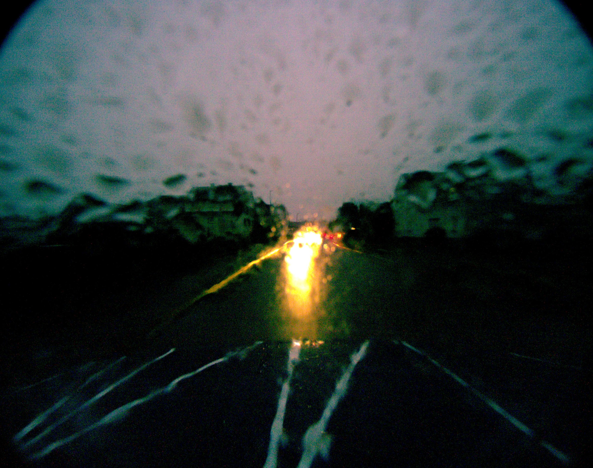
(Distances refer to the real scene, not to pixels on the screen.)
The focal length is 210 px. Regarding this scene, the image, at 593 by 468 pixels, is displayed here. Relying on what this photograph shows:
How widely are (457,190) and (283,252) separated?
16654 millimetres

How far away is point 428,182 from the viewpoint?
25606 mm

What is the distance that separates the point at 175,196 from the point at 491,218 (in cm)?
4396

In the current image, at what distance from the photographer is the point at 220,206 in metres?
32.9

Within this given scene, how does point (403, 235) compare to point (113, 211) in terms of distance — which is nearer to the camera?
point (403, 235)

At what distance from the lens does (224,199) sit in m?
32.7

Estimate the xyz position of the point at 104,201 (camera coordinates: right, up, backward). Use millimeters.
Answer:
(-37584, 6750, -40445)

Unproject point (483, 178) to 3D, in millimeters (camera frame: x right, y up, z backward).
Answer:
(15536, 4830, -17361)

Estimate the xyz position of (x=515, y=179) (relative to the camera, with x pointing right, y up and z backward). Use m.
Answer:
(18.20, 4.76, -17.39)

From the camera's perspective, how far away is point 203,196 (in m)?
34.3

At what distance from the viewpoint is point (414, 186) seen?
25.9m

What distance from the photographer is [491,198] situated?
17.3 meters

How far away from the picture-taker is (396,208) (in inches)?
1168

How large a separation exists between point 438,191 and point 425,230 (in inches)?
171

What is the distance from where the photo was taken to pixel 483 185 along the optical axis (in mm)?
17358

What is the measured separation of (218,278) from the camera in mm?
7525

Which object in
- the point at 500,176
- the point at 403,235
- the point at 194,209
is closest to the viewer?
the point at 500,176

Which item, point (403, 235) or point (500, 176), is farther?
point (403, 235)

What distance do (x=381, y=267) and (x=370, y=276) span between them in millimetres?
2232

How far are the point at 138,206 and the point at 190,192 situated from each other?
1171 inches

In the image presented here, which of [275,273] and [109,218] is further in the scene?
[109,218]

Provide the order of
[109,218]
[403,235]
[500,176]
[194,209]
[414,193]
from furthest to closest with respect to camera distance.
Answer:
1. [109,218]
2. [194,209]
3. [403,235]
4. [414,193]
5. [500,176]

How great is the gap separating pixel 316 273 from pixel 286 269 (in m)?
1.91
